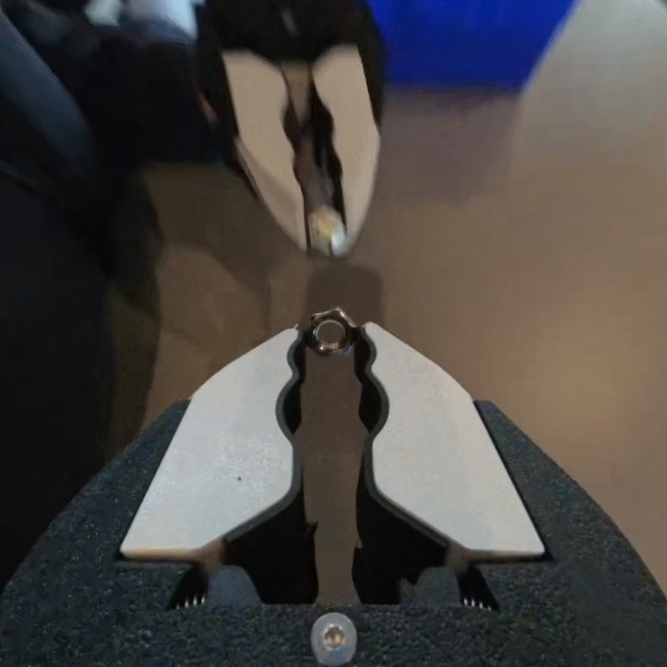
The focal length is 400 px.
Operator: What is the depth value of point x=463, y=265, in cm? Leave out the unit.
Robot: 29.0
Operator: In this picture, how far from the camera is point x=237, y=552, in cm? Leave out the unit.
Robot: 6.1
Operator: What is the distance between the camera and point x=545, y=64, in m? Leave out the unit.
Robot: 0.413
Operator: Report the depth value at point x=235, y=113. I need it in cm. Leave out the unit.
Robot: 19.8
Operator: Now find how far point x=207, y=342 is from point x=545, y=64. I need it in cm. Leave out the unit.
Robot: 42.4
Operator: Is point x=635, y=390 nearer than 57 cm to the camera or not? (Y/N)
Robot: Y.
